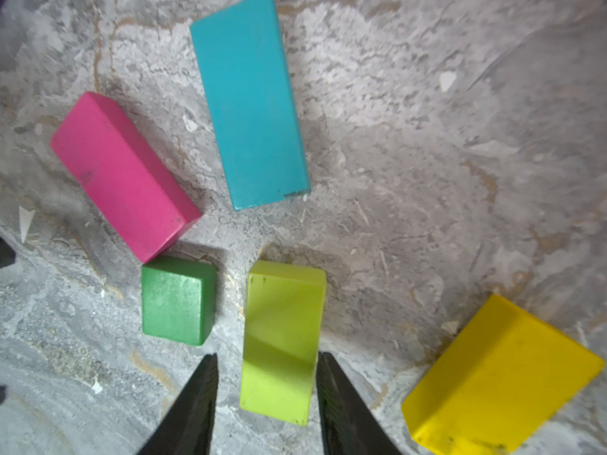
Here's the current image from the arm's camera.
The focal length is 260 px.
**Question:** Point (474, 204) is how far from the camera?
**Answer:** 10.3 centimeters

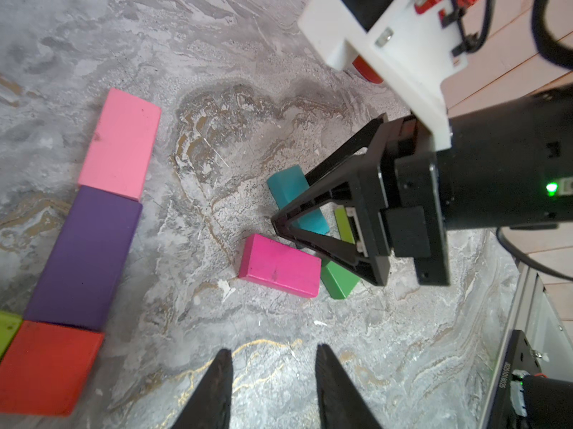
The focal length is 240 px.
**Question:** Point (71, 216) is how far from the camera?
**Answer:** 10.9 centimeters

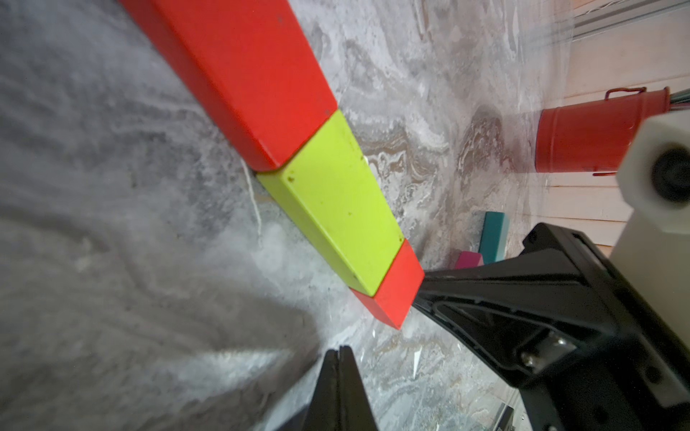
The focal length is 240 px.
**Question:** Point (451, 370) is how far from the camera?
**Answer:** 21.2 centimeters

